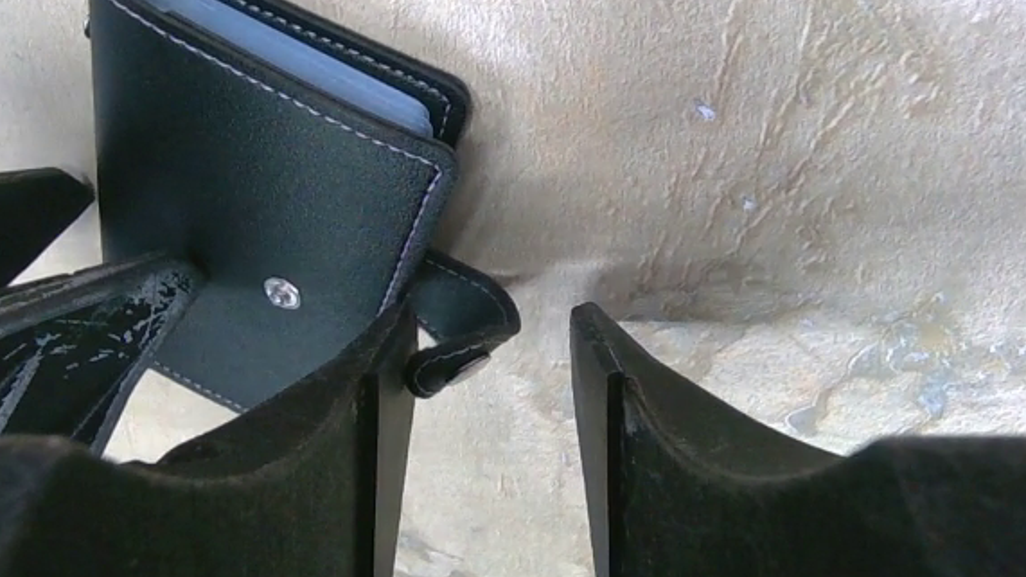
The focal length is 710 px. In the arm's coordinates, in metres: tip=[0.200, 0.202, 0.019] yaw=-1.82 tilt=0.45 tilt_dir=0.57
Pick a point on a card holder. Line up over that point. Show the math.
Card holder: at (293, 169)
Going straight down, the gripper lands at: (493, 318)
Error right in the picture ≈ -0.035 m
Error up in the picture ≈ 0.036 m
Picture right, in the arm's axes = (cos(yaw), sin(yaw)) = (cos(-1.82), sin(-1.82)) = (-0.247, -0.969)
Picture up, in the arm's axes = (-sin(yaw), cos(yaw)) = (0.969, -0.247)
Move = error right * picture right + error up * picture up = -0.035 * (-0.247, -0.969) + 0.036 * (0.969, -0.247) = (0.044, 0.025) m
Goal = tip + move = (0.200, 0.202) + (0.044, 0.025) = (0.244, 0.227) m
Length of the move = sqrt(0.044^2 + 0.025^2) = 0.051 m
Lined up already (within 0.02 m)? 0.051 >= 0.02, so no
